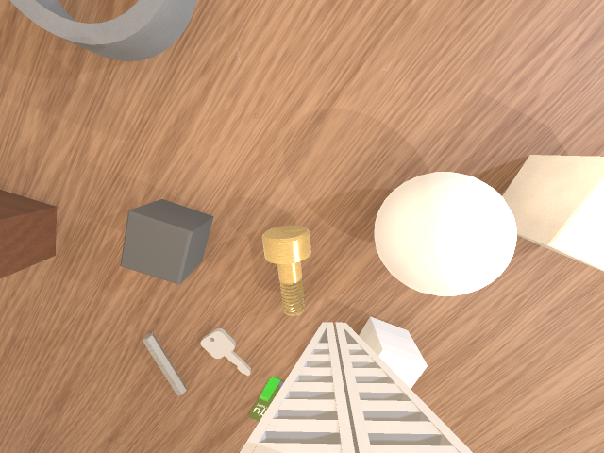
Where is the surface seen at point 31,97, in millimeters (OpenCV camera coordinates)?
(-165, -78, 150)

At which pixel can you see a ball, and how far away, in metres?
(445, 233), 0.106 metres

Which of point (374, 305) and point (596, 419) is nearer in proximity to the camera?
point (374, 305)

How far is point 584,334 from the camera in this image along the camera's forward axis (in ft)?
0.64

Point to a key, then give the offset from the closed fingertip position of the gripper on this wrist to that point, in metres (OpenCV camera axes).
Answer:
[224,347], offset (-0.074, 0.062, 0.115)

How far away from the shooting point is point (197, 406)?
0.22 meters

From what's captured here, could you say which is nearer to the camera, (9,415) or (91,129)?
(91,129)

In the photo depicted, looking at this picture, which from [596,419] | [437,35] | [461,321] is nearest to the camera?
[437,35]

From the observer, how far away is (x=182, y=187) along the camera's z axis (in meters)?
0.17

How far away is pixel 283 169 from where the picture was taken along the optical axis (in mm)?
160

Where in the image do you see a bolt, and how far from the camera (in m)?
(288, 253), 0.145 m

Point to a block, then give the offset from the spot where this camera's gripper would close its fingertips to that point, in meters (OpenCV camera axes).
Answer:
(165, 240), offset (-0.087, -0.028, 0.053)

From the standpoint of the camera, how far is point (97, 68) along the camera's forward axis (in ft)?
0.47

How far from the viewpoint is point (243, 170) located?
0.528ft

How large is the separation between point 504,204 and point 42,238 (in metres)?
0.27

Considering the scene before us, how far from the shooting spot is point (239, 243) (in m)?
0.18

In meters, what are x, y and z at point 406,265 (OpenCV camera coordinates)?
(0.050, 0.019, 0.119)

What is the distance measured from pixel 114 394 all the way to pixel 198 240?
7.43 inches

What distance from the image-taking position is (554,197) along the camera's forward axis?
0.426 feet

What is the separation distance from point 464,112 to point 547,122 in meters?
0.05

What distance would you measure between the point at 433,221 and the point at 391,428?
8.2 centimetres
